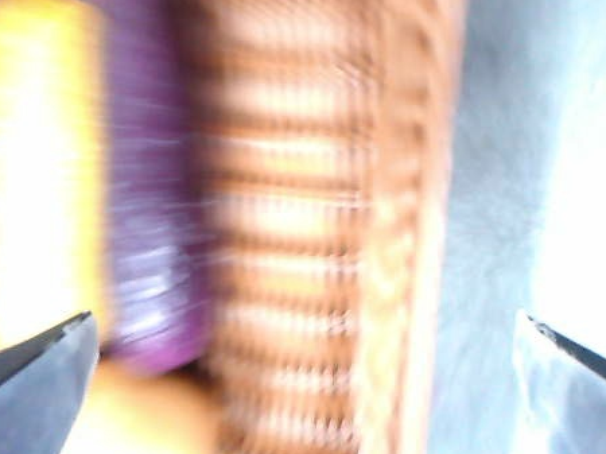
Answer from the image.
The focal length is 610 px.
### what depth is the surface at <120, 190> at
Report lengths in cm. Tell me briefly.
From where the picture was taken, the surface at <120, 190> is about 19.6 cm away.

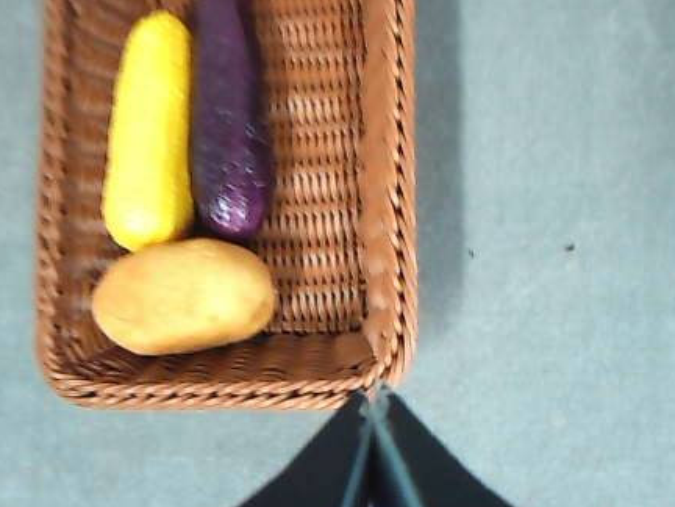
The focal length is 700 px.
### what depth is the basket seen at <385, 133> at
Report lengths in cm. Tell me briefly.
From where the picture was taken, the basket seen at <385, 133> is about 34.2 cm away.

